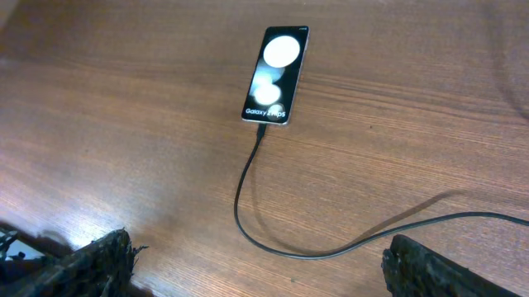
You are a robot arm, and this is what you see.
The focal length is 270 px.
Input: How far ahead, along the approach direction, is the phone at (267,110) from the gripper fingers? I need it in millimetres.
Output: 299
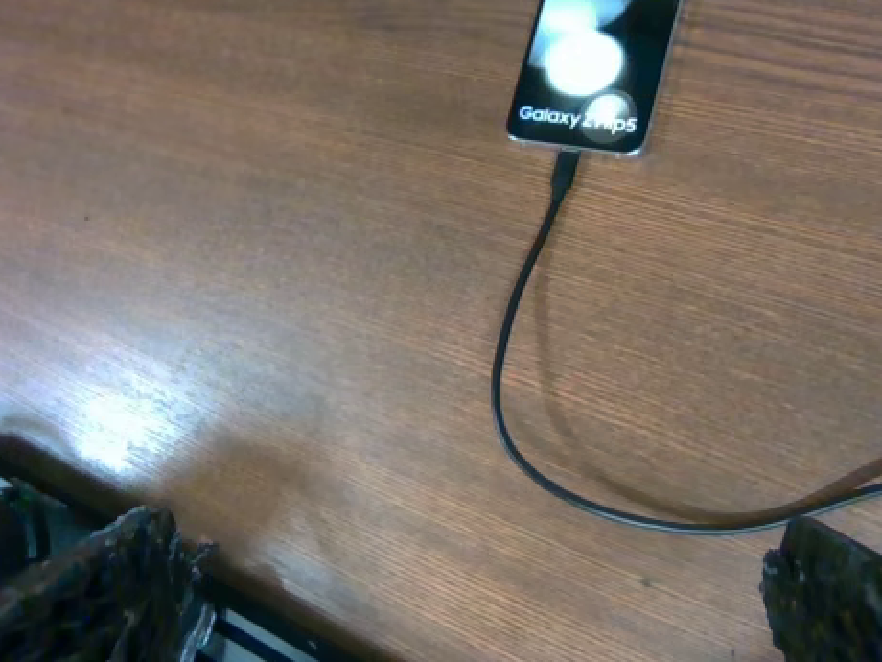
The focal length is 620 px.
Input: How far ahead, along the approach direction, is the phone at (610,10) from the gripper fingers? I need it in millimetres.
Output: 274
